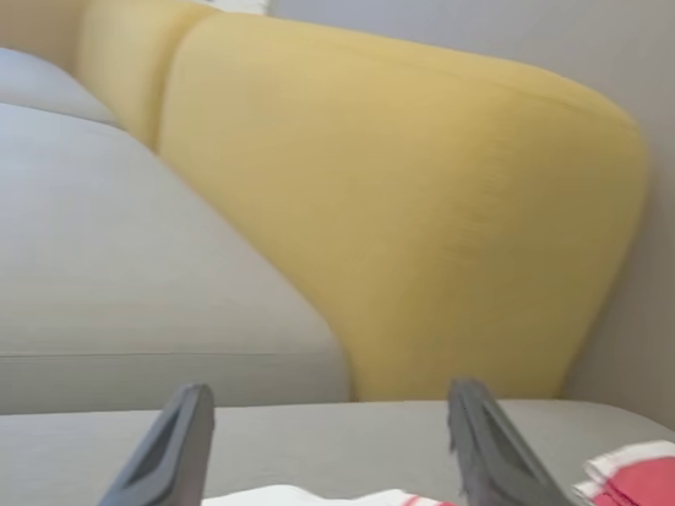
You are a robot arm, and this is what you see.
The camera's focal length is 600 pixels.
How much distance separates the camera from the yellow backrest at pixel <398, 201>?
71.2 centimetres

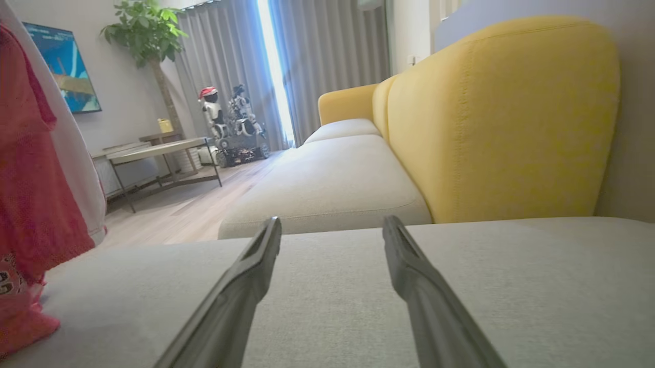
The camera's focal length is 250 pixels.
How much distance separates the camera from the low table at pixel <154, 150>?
193.4 centimetres

